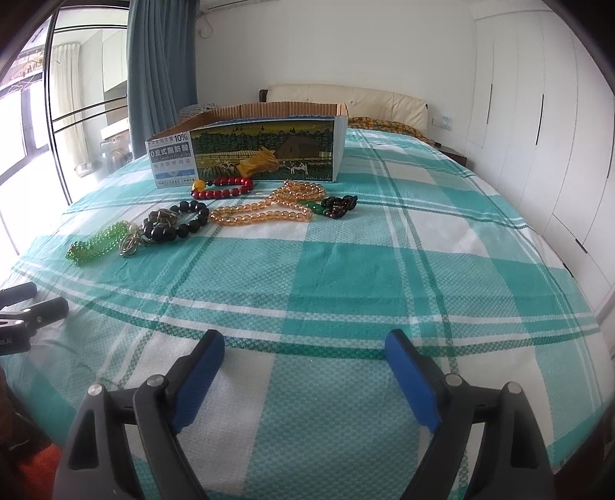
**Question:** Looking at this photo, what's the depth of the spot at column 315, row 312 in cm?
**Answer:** 13.6 cm

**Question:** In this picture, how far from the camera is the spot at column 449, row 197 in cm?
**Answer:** 27.1 cm

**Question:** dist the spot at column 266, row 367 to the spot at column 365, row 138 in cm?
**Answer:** 61.1 cm

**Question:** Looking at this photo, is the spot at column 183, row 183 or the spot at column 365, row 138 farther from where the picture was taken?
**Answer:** the spot at column 365, row 138

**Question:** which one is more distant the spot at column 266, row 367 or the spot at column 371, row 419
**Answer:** the spot at column 266, row 367

